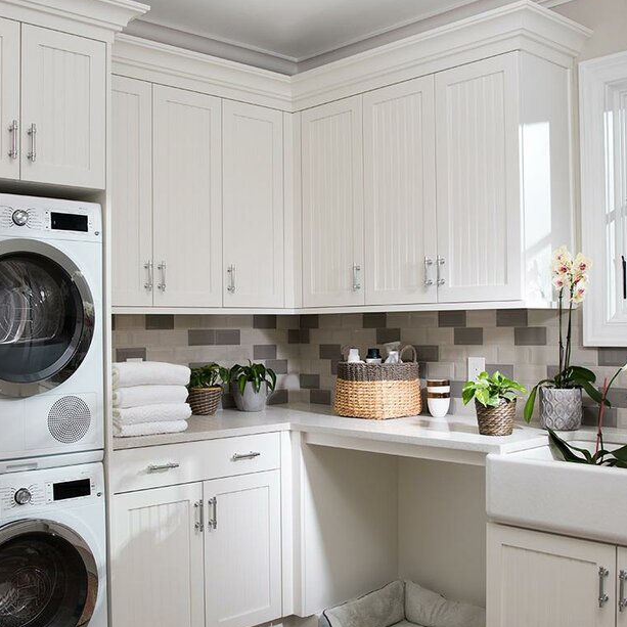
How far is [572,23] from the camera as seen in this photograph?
2.99 metres

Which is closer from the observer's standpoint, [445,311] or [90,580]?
[90,580]

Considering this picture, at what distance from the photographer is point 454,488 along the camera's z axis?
11.5 ft

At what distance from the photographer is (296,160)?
3.74 m

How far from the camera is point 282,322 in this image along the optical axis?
4.08 metres

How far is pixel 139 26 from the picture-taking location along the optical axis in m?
3.55

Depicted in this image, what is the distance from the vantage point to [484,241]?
298 centimetres

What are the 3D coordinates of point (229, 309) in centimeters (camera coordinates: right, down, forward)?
(-35, -2, 351)

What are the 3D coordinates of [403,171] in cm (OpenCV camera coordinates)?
(35, -55, 327)

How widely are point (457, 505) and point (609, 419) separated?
807mm

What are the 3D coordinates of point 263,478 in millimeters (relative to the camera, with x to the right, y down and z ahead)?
(-195, 640, 3252)

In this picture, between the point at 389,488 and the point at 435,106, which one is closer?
the point at 435,106

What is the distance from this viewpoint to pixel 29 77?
8.66ft

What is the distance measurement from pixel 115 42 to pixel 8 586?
193cm

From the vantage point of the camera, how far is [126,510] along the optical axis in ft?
9.39

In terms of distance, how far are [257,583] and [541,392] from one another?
1.31m

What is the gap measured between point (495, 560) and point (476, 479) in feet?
2.76

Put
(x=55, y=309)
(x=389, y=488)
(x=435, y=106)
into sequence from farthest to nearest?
(x=389, y=488) → (x=435, y=106) → (x=55, y=309)

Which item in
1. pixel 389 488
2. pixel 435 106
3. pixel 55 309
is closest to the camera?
pixel 55 309

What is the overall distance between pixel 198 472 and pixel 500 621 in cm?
117

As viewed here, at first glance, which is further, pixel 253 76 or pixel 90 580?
pixel 253 76

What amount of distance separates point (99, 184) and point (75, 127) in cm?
19

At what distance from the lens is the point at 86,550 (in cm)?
268
